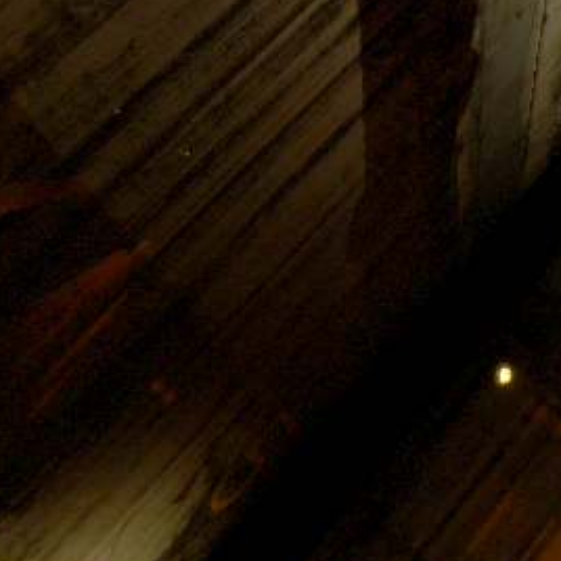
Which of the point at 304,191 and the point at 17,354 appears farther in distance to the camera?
the point at 304,191

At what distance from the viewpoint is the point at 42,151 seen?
6.17 feet

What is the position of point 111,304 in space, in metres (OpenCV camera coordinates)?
(-0.63, 0.08, 2.49)

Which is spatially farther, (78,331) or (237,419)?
(237,419)

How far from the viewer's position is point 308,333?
13.0 feet

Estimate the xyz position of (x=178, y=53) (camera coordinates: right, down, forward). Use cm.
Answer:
(-31, -70, 203)

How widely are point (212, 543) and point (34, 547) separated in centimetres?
196

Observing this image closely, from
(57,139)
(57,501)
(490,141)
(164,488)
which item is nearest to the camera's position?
(57,139)

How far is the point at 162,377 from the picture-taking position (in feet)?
10.00

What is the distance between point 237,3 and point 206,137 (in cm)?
47

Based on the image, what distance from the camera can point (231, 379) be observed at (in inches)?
141

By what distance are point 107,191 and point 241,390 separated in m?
1.86

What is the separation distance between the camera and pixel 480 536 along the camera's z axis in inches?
187

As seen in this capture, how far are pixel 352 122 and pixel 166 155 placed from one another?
107 centimetres

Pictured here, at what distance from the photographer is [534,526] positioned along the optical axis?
185 inches

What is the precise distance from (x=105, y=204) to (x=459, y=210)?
3104mm

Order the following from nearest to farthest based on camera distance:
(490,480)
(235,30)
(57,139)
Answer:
(57,139), (235,30), (490,480)

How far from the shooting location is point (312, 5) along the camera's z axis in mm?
2354

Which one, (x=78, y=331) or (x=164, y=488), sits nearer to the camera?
(x=78, y=331)

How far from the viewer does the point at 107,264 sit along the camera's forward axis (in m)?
2.35

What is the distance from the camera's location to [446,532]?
481cm

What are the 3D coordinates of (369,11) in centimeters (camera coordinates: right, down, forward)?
(35, -107, 262)

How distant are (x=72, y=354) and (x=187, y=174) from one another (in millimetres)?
793
